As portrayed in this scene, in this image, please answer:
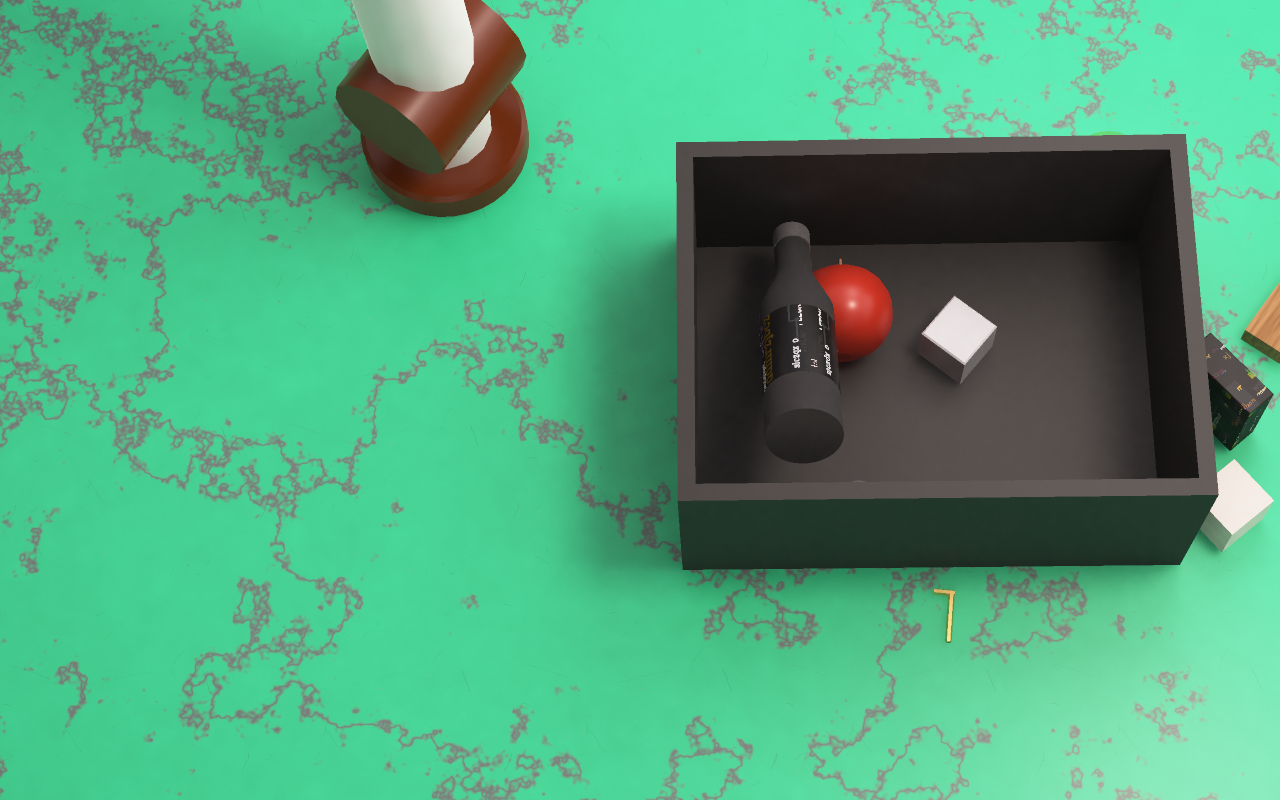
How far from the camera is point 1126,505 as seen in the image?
5.937 feet

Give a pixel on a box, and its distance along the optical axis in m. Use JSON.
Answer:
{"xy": [1233, 395], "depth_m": 1.907}

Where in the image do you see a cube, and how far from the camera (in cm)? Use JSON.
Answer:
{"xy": [1235, 506], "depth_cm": 191.4}

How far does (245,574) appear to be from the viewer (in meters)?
1.97

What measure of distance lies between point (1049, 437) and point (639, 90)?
47.3 centimetres

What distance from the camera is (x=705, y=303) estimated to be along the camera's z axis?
80.41 inches

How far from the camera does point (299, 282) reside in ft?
6.78

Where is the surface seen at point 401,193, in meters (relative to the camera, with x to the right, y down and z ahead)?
(-0.203, -0.176, 2.060)

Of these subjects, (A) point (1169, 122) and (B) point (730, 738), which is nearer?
(B) point (730, 738)

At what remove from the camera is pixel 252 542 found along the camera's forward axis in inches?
78.06

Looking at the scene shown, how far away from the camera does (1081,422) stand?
199.0 cm

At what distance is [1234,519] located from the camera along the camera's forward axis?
1.91 meters

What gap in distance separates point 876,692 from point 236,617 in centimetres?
51.9

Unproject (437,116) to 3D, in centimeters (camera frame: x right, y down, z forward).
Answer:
(-16.3, -22.8, 194.5)

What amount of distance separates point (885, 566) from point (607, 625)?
22.9 centimetres

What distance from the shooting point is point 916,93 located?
83.13 inches

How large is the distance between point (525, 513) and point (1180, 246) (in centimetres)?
56.5
